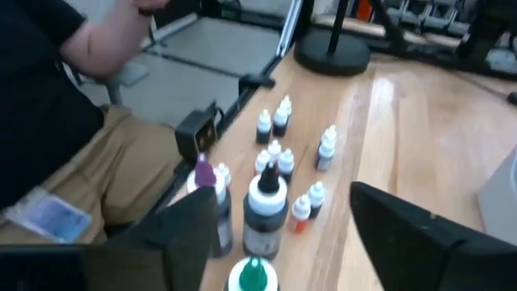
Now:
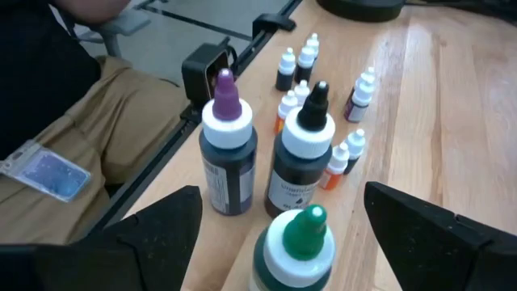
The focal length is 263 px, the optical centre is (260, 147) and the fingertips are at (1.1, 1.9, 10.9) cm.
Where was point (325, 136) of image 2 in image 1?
[278, 198]
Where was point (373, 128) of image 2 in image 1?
[338, 175]
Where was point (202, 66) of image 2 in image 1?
[191, 131]
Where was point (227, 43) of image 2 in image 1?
[214, 106]
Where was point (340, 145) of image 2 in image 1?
[303, 197]
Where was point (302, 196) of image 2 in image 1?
[269, 242]
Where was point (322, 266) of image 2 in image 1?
out of view
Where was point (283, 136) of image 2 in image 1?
[248, 197]
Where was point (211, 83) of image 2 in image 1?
[199, 144]
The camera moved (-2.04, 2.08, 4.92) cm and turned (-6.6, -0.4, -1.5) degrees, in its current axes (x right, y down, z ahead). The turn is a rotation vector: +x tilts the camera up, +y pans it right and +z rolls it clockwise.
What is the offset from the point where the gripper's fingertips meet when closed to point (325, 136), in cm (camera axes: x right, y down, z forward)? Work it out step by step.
In image 1: (278, 198)
Lens distortion: small
Without the rotation = (278, 198) rotated by (6.6, 0.4, 1.5) degrees = (279, 168)
Disparity in x = 279 − 325 = -46 px
Pixels from centre = 279 − 260 = 19 px
Depth = (focal length × move right − pixels from centre × move ahead) ÷ disparity = (263 × (-2.04) − 19 × 4.92) ÷ (-46) = (-536.52 − 93.48) ÷ (-46) = -630 ÷ (-46) = 13.7 cm
Right of the camera = (x − centre x) × depth ÷ focal length = (325 − 260) × 13.7 ÷ 263 = 3.4 cm
Down from the camera = (y − centre y) × depth ÷ focal length = (136 − 147) × 13.7 ÷ 263 = -0.6 cm
Offset = (right, down, depth) − fingertips = (3.4, -0.6, 13.7) − (1.1, 1.9, 10.9) = (2.3, -2.5, 2.8) cm
Between the fingers? no
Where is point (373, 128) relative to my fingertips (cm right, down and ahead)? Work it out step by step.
In image 1: (338, 175)
Lens distortion: small
Without the rotation = (338, 175) rotated by (6.6, 0.4, 1.5) degrees = (339, 147)
Disparity in x = 339 − 373 = -34 px
Pixels from centre = 339 − 260 = 79 px
Depth = (focal length × move right − pixels from centre × move ahead) ÷ disparity = (263 × (-2.04) − 79 × 4.92) ÷ (-34) = (-536.52 − 388.68) ÷ (-34) = -925.2 ÷ (-34) = 27.2 cm
Right of the camera = (x − centre x) × depth ÷ focal length = (373 − 260) × 27.2 ÷ 263 = 11.7 cm
Down from the camera = (y − centre y) × depth ÷ focal length = (128 − 147) × 27.2 ÷ 263 = -2.0 cm
Offset = (right, down, depth) − fingertips = (11.7, -2.0, 27.2) − (1.1, 1.9, 10.9) = (10.6, -3.9, 16.3) cm
Between the fingers? no
